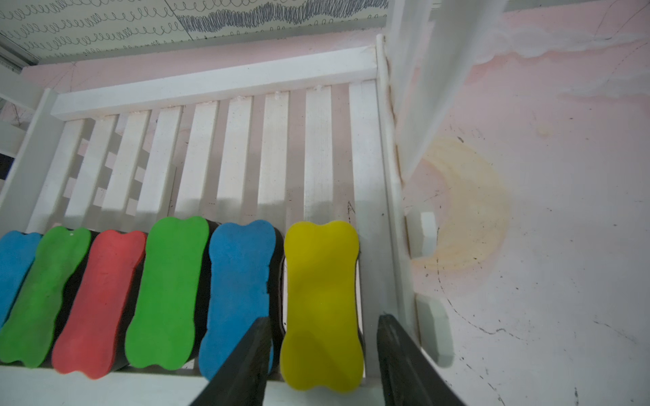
<question>Is the gap between the fingertips and the yellow-topped shelf eraser smaller than 0.92 in?
1) Yes 2) No</question>
<answer>1</answer>
